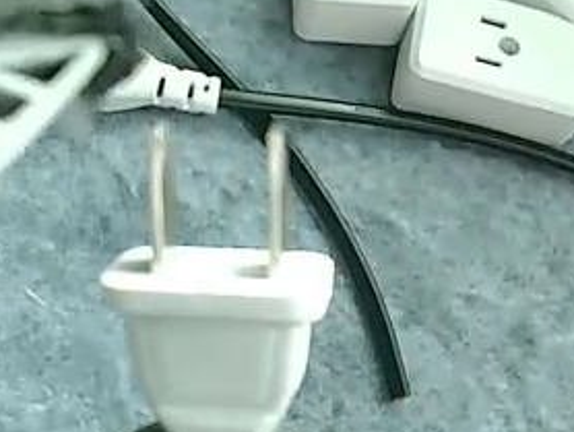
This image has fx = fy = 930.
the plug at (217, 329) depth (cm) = 10
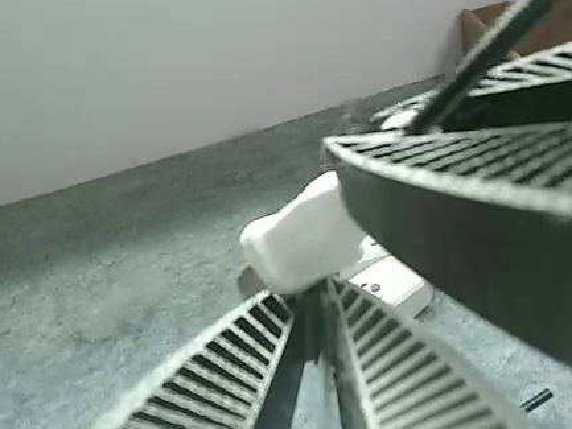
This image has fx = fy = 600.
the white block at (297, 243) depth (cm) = 11
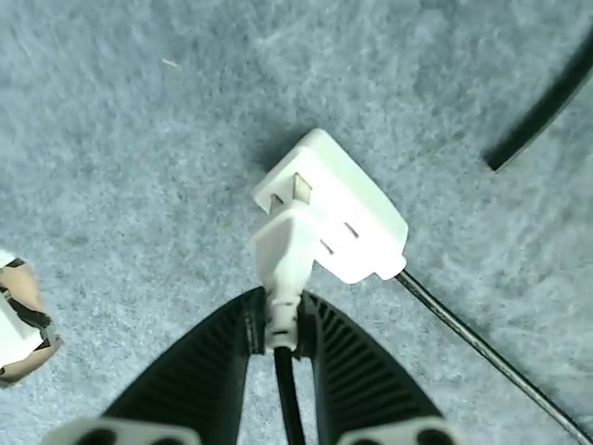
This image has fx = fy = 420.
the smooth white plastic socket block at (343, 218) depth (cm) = 13
